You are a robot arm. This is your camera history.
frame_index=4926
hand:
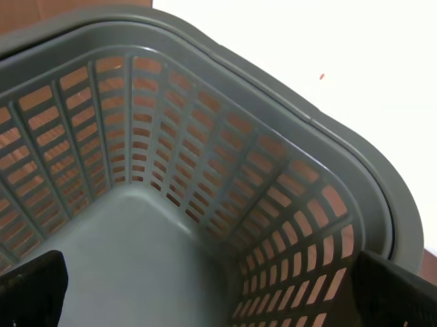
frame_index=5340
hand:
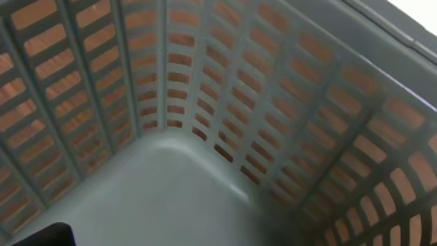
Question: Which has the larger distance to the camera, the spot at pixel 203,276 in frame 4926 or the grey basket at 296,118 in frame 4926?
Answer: the spot at pixel 203,276 in frame 4926

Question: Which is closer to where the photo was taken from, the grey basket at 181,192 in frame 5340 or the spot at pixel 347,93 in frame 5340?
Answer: the spot at pixel 347,93 in frame 5340

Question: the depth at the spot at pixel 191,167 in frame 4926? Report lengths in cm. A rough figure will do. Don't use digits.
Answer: thirty-one centimetres

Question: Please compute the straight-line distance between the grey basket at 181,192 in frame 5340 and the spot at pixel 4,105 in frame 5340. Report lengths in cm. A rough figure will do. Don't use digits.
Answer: nineteen centimetres

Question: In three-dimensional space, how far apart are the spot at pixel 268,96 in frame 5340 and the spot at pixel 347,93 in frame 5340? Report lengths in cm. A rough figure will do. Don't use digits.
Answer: seven centimetres

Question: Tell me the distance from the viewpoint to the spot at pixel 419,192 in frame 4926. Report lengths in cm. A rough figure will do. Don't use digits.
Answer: forty-nine centimetres

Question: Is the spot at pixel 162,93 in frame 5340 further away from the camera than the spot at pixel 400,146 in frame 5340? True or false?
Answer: true

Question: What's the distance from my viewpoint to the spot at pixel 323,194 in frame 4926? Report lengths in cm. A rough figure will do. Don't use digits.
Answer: twenty-one centimetres

